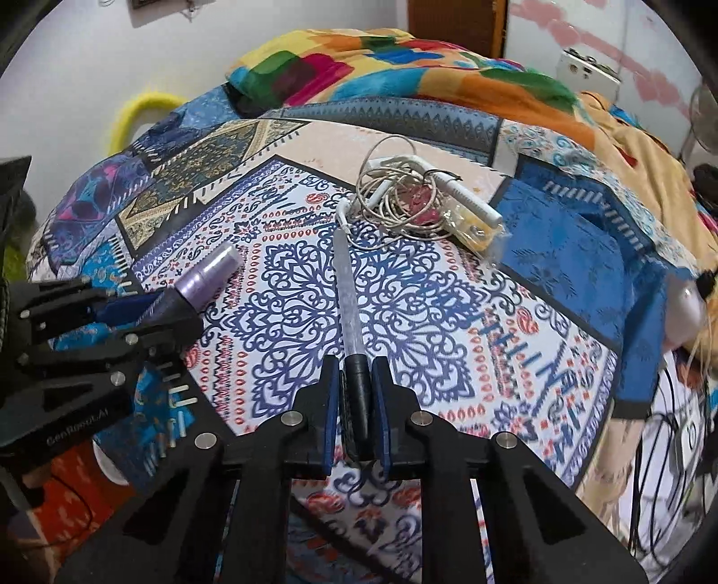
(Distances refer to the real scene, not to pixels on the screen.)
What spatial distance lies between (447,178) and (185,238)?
19.6 centimetres

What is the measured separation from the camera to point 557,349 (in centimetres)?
12.0

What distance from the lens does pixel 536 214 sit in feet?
0.562

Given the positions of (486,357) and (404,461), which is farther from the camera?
(486,357)

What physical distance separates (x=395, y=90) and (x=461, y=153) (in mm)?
132

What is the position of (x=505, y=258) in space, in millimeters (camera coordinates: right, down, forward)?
(97, -25, 154)

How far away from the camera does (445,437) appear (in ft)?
0.231

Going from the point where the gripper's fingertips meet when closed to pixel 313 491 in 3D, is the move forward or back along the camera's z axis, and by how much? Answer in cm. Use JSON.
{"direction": "back", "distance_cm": 2.9}

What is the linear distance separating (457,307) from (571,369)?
3.06 inches

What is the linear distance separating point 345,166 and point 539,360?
0.659ft

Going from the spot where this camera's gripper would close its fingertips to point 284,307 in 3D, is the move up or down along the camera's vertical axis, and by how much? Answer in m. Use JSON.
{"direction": "up", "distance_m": 0.031}

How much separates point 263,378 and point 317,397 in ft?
0.168

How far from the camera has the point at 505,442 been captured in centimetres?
6.5

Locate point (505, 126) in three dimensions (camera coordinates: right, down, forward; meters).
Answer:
(0.172, -0.189, 0.228)

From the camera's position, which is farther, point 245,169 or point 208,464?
point 245,169

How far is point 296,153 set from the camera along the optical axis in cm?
23.5

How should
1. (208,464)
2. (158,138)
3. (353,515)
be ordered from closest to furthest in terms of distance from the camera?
1. (208,464)
2. (353,515)
3. (158,138)

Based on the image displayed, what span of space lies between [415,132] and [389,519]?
1.229 feet

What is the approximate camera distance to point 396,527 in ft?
0.290

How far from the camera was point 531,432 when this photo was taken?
10.1 centimetres

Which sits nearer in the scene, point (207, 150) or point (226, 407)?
point (226, 407)

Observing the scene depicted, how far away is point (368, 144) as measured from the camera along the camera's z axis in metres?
0.231

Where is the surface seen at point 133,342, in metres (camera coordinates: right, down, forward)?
(-0.100, 0.021, 0.098)

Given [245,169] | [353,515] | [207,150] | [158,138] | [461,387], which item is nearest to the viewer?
[353,515]

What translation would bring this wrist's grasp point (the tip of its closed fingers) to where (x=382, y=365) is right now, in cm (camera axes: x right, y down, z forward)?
(1.2, -0.9, -1.9)

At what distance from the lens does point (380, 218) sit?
17.2cm

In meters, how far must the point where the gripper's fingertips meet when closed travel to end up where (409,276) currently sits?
0.063
